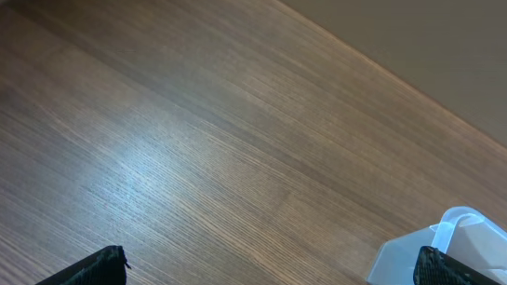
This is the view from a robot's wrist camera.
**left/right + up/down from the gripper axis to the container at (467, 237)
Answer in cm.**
It's 20.0 centimeters to the right and 13.9 centimeters down in the gripper's frame.

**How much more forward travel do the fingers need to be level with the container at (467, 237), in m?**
0.168 meters ahead.

